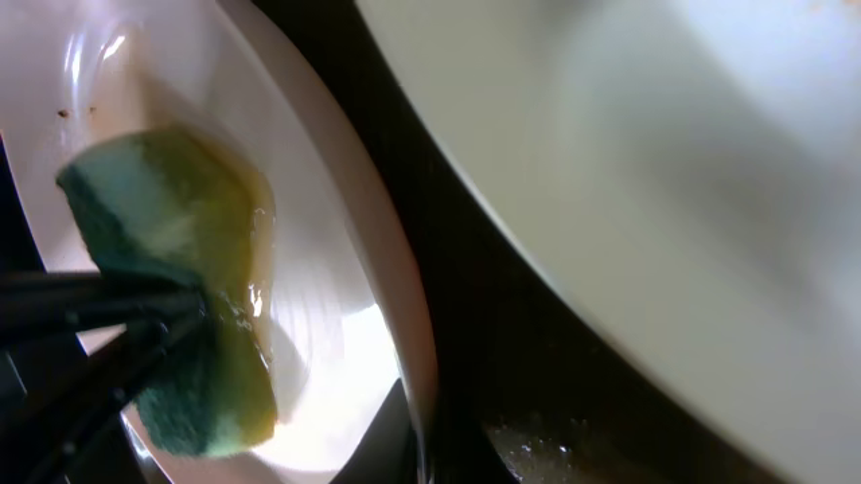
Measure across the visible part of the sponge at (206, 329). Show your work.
Actual size ≈ 10.0 cm
Edge pixels: (137, 134), (248, 448)
Size in pixels = sqrt((248 - 137)^2 + (448 - 134)^2) = 333 px
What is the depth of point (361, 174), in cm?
9.2
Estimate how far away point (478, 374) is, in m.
0.095
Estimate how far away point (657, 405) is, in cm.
7.4
